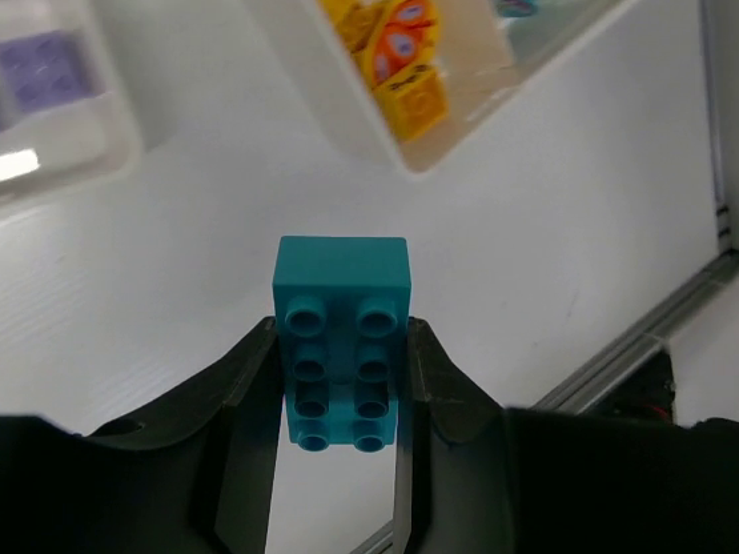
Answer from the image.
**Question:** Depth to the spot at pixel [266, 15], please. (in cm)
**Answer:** I'd say 29.2 cm.

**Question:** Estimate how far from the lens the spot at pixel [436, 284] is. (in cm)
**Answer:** The camera is 41.0 cm from the spot at pixel [436, 284].

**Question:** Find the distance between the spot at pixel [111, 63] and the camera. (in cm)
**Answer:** About 26.6 cm.

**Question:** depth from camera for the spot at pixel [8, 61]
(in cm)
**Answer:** Its depth is about 23.0 cm.

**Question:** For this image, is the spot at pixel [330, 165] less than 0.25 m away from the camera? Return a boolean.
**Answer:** False

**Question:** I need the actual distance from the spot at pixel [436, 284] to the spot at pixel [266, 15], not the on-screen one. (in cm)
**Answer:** Roughly 22.3 cm.

